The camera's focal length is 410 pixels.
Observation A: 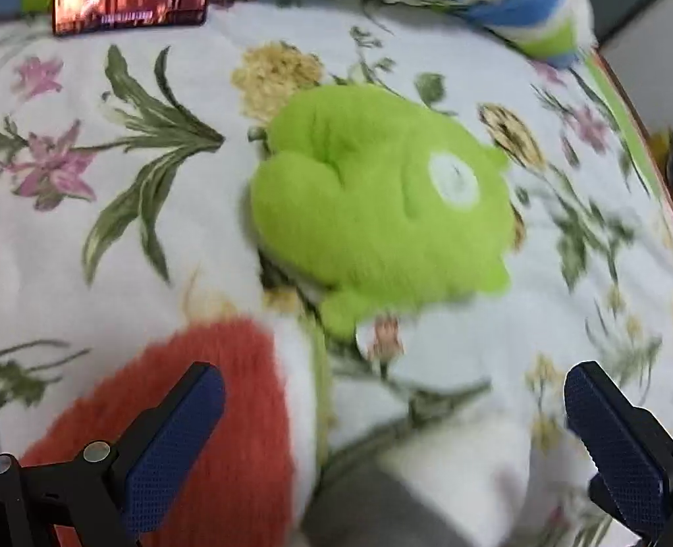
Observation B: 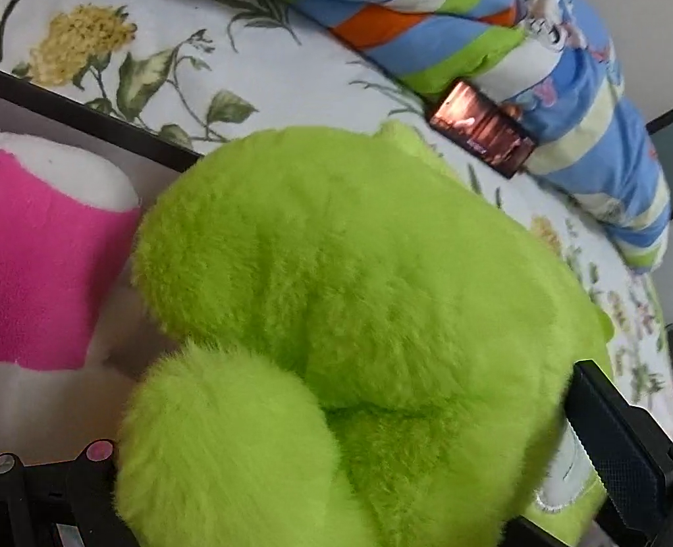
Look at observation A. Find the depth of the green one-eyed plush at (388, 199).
About 22.8 centimeters
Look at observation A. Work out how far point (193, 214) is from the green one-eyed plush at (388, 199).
About 13.8 centimeters
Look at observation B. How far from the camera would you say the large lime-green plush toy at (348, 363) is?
About 8.1 centimeters
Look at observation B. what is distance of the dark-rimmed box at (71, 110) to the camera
About 13.2 centimeters
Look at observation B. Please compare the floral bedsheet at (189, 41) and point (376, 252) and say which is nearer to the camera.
Point (376, 252)
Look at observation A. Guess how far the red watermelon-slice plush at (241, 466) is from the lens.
About 14.9 centimeters
